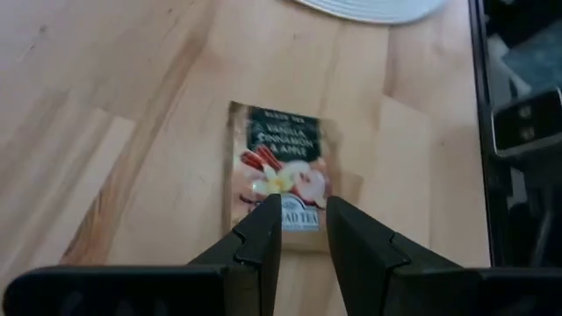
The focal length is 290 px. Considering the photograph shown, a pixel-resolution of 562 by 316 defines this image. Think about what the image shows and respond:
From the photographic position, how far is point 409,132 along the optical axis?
201 millimetres

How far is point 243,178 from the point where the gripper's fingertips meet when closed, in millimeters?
43

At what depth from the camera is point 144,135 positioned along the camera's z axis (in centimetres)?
13.2

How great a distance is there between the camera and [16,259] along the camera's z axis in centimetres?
10.2

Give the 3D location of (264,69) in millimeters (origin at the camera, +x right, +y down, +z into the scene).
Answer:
(-11, -55, 172)

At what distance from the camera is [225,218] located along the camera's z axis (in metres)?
0.13

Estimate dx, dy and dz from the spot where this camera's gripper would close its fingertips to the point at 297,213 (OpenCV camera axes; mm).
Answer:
(-3, 7, 31)

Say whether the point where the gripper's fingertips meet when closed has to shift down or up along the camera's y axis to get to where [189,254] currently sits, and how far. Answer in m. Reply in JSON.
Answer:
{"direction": "down", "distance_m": 0.021}

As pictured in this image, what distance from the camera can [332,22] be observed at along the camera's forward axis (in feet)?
0.69

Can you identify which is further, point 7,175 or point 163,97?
point 163,97

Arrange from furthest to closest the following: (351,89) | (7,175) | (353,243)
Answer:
(351,89), (7,175), (353,243)

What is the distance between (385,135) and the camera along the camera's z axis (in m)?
0.19

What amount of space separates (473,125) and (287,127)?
0.564ft

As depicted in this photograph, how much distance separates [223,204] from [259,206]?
0.157 ft

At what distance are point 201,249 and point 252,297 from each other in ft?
0.27

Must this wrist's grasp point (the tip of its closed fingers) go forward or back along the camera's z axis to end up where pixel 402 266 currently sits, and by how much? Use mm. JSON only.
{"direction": "back", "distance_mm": 52}

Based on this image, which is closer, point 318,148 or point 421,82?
point 318,148

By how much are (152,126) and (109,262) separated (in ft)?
0.20

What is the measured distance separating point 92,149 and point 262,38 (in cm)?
11.7

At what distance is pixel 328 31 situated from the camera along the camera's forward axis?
0.21 meters

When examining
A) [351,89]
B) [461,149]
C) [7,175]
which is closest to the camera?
[7,175]

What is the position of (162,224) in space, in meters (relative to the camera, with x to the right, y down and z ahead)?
(-0.052, 0.028, 0.123)

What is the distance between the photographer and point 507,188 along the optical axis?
208mm

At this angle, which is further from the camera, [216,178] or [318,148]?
[318,148]

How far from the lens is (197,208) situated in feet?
0.43

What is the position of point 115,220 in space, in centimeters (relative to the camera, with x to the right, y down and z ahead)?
(-6.9, 2.5, 11.7)
